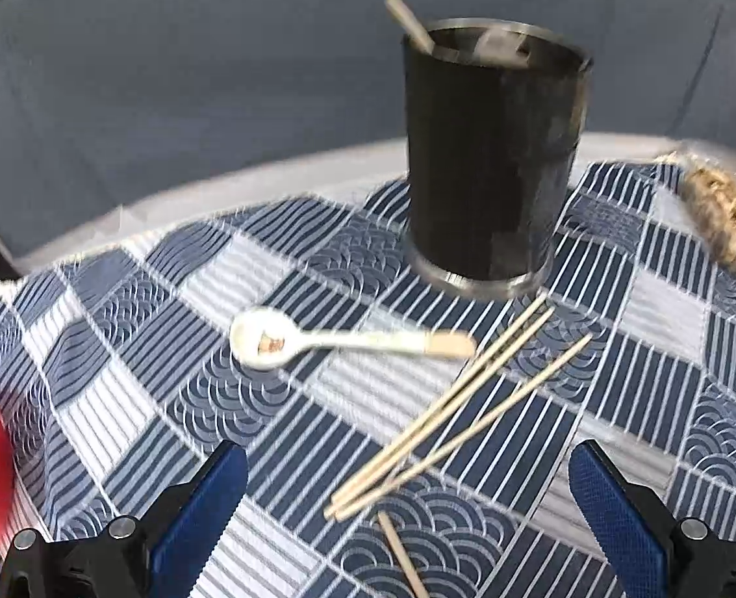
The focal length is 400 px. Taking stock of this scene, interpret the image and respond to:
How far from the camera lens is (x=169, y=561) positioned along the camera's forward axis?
0.061 meters

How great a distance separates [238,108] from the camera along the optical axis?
1.101ft

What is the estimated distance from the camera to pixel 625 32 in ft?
0.901

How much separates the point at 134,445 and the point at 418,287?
0.740ft

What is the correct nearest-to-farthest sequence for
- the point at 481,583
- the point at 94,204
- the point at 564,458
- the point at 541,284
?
1. the point at 481,583
2. the point at 564,458
3. the point at 541,284
4. the point at 94,204

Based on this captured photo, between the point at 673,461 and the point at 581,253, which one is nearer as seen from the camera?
the point at 673,461

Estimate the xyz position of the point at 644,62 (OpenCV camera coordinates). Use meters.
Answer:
(0.285, -0.266, 0.298)

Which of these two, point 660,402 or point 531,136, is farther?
point 660,402

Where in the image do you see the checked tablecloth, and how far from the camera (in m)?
(291,559), 0.173 m

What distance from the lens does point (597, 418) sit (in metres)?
0.199

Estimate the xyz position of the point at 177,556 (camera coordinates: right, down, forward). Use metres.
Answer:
(-0.042, 0.052, 0.064)

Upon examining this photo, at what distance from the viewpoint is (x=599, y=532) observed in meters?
0.076

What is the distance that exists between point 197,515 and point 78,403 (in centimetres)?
25.5

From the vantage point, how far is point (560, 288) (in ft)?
0.857

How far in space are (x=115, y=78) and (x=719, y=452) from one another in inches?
22.34

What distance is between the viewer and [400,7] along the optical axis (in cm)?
16.2

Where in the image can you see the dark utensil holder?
(489, 163)

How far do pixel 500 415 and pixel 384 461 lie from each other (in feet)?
0.232

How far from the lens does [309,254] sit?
30.8cm
